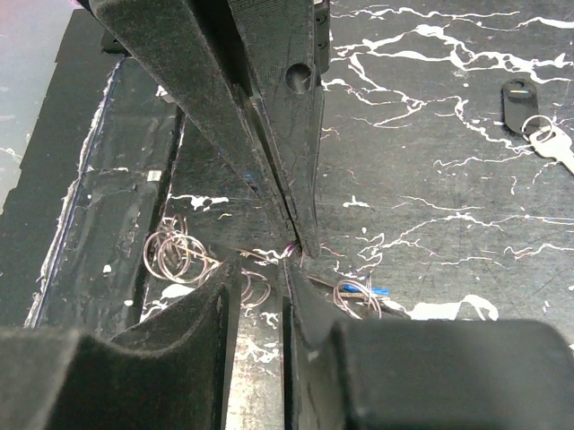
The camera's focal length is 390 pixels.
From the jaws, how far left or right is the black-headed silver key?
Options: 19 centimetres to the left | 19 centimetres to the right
19 centimetres to the right

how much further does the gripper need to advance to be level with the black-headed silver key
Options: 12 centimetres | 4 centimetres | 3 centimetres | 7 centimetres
12 centimetres

